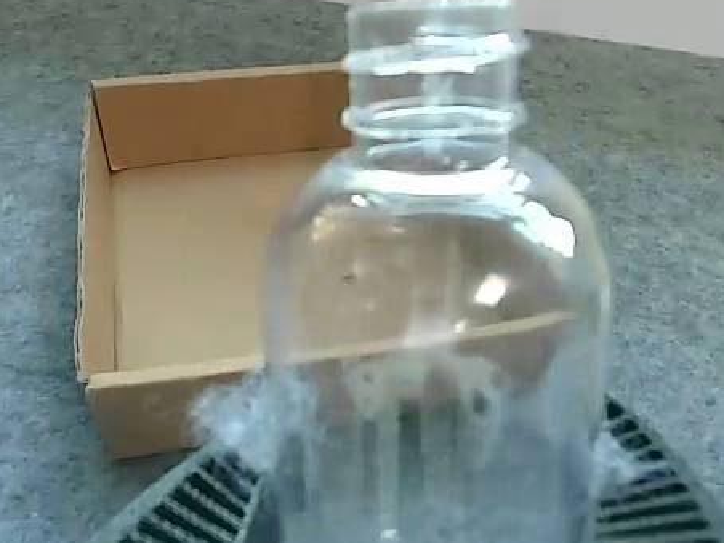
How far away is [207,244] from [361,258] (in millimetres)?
193

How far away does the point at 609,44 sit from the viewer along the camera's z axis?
16.73 inches

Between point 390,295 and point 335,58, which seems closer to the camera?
point 390,295

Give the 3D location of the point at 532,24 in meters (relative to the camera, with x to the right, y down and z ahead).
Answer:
(0.098, -0.141, 0.430)

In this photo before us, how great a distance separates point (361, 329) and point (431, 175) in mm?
24

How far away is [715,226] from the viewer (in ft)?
1.044

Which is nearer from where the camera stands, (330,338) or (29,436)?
(330,338)

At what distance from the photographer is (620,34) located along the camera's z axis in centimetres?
42.4

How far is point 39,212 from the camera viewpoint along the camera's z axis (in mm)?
296

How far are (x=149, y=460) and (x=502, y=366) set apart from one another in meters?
0.154

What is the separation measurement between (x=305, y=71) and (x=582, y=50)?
0.619 ft

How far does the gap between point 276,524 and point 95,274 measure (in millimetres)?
147

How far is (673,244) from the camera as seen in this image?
0.308 meters

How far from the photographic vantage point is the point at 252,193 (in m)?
0.309

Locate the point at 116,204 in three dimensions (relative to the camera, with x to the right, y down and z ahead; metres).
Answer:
(-0.102, -0.028, 0.297)

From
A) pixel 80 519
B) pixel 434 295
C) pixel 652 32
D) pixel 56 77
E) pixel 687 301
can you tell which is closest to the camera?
pixel 434 295

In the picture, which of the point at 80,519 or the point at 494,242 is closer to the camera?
the point at 494,242

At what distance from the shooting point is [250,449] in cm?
11.4

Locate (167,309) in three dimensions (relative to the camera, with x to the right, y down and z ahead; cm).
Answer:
(-7.1, 1.4, 26.1)

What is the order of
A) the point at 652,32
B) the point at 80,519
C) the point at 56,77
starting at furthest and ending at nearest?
1. the point at 652,32
2. the point at 56,77
3. the point at 80,519

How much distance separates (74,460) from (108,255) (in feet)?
0.259

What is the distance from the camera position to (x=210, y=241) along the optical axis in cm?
28.7

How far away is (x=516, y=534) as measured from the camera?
103 millimetres
